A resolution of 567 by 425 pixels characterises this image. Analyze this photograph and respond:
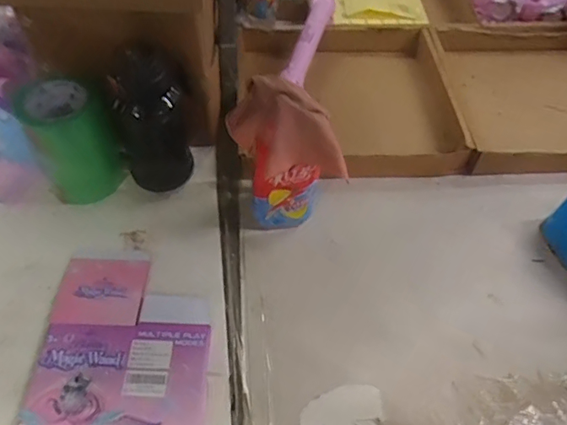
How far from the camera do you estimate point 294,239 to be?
0.74 meters

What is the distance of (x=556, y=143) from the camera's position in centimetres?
103.2

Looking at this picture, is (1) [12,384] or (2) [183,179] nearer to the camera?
(1) [12,384]

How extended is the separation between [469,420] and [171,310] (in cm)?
39.3

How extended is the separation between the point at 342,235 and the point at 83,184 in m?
0.40

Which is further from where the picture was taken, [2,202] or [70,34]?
[2,202]

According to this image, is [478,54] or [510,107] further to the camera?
[478,54]

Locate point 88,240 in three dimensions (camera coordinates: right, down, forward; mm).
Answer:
(-283, 41, 726)

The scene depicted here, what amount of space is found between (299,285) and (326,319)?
62 mm

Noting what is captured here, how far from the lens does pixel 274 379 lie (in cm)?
61.5

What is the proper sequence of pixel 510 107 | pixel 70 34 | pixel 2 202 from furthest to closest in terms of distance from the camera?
pixel 510 107 > pixel 2 202 > pixel 70 34

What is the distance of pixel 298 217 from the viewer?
29.16 inches

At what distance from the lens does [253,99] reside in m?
0.62

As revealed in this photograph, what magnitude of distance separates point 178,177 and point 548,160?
601 millimetres

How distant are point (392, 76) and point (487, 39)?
0.736 feet

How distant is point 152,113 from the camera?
2.236 feet

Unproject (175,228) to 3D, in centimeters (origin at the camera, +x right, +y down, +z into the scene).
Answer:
(-16.1, 2.4, 74.2)

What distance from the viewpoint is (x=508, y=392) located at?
620mm

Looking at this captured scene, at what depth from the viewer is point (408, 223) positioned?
77.9 cm

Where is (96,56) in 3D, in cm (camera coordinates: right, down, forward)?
(-26.7, -22.3, 71.6)

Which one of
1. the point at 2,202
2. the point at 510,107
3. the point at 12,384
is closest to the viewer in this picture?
the point at 12,384

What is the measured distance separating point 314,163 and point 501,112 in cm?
50.4

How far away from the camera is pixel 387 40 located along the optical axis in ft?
3.30
